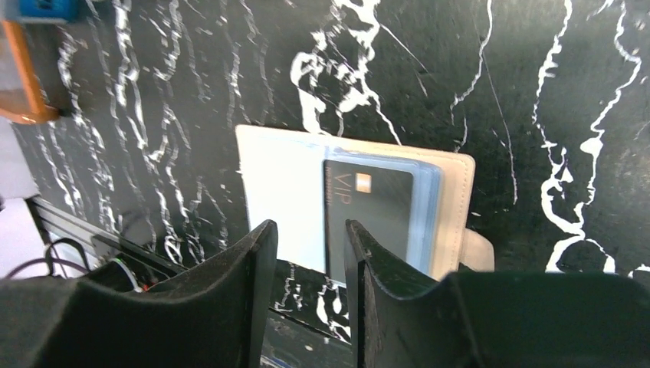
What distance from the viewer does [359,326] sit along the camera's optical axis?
0.309ft

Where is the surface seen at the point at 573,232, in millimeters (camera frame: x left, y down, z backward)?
(-114, 21, -151)

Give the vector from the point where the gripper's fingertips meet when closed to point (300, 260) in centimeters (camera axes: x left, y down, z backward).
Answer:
(1.1, 3.8, -10.3)

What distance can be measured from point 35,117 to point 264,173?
32.8cm

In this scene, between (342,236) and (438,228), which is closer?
(438,228)

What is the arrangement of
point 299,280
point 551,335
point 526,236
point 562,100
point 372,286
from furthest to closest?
point 299,280 → point 526,236 → point 562,100 → point 372,286 → point 551,335

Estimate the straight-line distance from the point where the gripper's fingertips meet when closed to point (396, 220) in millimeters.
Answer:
63

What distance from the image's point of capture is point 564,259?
158 millimetres

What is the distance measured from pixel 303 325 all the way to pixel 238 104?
0.634 ft

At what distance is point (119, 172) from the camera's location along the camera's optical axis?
0.371 meters

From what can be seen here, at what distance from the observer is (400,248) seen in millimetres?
195

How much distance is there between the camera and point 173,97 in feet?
0.899

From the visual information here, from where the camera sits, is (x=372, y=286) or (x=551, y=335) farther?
(x=372, y=286)

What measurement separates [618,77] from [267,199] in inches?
7.93

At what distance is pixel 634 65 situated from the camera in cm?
12.2

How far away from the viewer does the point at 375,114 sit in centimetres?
18.4

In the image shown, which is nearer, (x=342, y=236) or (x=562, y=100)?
(x=562, y=100)

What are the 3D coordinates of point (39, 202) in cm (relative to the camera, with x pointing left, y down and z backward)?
(50.7, 2.7, -58.2)

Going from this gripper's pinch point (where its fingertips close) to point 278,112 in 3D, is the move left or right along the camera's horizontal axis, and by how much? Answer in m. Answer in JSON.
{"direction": "left", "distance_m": 0.023}

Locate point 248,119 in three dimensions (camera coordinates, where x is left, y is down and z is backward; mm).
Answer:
(55, -48, -236)

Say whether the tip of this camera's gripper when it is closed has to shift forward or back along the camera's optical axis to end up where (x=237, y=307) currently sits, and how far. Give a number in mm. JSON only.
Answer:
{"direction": "back", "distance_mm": 66}

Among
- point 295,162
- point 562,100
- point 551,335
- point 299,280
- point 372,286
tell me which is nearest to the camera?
point 551,335

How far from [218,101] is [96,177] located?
268 millimetres

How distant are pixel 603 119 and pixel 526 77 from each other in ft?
0.111

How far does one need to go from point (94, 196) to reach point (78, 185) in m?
0.042

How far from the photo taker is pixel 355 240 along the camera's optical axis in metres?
0.114

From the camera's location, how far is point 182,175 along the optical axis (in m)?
0.306
